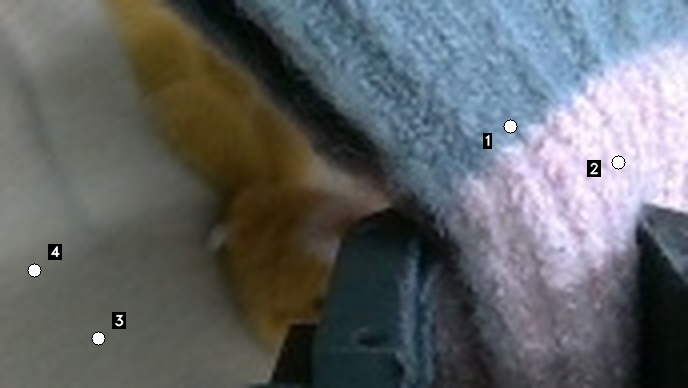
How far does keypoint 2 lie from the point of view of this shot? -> That's 9.1 centimeters.
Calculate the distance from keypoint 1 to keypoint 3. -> It comes to 10.2 centimeters.
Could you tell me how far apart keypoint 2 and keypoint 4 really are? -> The distance is about 11.5 centimeters.
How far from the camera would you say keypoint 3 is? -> Close to 16.3 centimeters.
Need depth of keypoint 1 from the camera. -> Somewhere near 8.8 centimeters.
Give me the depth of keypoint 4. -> It's roughly 16.6 centimeters from the lens.
